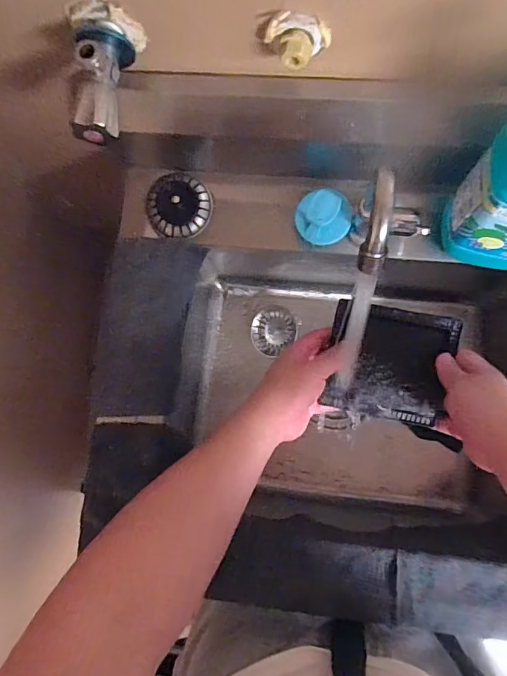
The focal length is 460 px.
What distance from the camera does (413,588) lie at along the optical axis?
0.45 m

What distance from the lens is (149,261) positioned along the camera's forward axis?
1.689 feet

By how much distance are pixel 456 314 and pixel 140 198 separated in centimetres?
48.2

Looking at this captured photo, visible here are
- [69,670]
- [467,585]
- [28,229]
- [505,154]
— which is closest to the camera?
[69,670]

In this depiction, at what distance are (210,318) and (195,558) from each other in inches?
15.67

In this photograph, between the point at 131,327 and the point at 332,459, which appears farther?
the point at 332,459

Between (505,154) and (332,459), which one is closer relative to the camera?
(505,154)

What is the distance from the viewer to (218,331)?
2.284ft

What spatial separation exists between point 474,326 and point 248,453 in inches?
17.55

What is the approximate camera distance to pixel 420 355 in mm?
490

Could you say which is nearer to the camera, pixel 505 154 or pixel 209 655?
pixel 505 154

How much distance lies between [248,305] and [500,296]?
14.30 inches

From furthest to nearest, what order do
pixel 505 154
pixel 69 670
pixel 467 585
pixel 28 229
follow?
pixel 28 229
pixel 467 585
pixel 505 154
pixel 69 670

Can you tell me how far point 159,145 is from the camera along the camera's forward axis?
49.4cm

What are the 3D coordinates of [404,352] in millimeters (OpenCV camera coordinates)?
(163, 15, 491)

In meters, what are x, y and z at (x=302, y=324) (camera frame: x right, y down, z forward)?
(0.073, -0.020, 0.677)

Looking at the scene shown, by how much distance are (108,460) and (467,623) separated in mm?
398

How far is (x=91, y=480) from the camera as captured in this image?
1.590 ft

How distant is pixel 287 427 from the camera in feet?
1.46

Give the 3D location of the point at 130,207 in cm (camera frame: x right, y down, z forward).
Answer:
(-13.8, -14.6, 51.0)

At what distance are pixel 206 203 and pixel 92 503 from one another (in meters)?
0.35

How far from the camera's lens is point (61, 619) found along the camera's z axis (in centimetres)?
28.2

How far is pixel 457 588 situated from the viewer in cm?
45.6
